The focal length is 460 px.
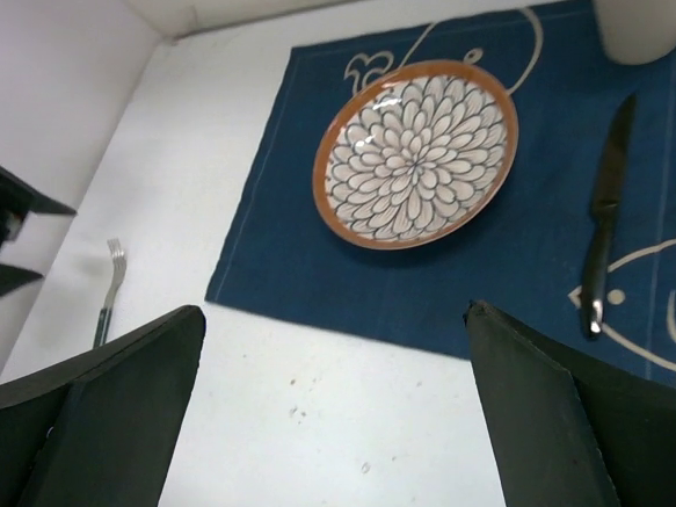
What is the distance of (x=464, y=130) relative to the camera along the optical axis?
17.37 inches

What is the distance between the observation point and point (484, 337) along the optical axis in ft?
0.427

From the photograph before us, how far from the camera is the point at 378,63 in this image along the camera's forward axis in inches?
21.42

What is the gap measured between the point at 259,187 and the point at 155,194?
20.2 cm

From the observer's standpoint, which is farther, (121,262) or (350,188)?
(121,262)

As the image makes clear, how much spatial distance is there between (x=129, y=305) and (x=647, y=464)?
642mm

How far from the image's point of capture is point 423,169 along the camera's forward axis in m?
0.450

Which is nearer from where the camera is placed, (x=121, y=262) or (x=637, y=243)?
(x=637, y=243)

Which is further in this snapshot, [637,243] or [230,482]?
[230,482]

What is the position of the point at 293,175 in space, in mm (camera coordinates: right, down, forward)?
(-52, -92, 545)

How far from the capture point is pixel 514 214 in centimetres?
39.4

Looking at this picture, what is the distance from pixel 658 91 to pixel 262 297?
0.415 metres

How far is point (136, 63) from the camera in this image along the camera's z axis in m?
0.837

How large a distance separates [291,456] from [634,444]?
0.402 m

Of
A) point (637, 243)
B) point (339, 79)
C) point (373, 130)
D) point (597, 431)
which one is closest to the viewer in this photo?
point (597, 431)

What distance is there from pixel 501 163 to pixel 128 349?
0.357 metres

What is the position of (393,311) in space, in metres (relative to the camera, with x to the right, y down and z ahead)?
(0.051, 0.053, 0.418)

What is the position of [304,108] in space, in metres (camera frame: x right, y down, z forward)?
(-0.042, -0.183, 0.581)

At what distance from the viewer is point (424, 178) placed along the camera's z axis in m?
0.445

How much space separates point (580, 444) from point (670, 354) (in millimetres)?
297

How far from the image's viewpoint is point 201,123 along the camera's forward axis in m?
0.685

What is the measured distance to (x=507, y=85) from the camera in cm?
44.4

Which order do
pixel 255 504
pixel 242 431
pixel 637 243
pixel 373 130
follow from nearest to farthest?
pixel 637 243 → pixel 255 504 → pixel 242 431 → pixel 373 130
